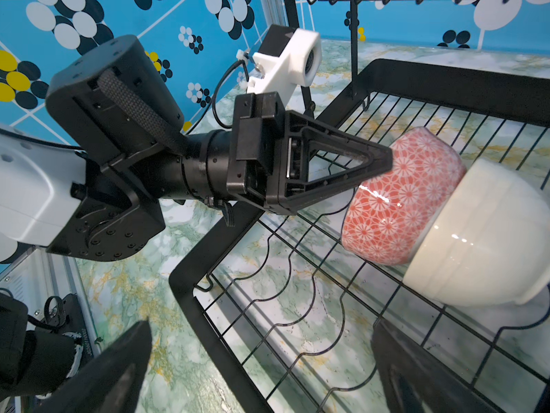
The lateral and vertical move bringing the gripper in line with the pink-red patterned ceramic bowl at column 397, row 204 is 11 cm to the right and 1 cm up.
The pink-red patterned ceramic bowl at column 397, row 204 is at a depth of 17 cm.
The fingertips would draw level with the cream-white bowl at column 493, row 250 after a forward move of 6 cm.
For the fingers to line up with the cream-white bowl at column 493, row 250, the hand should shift 15 cm to the right.
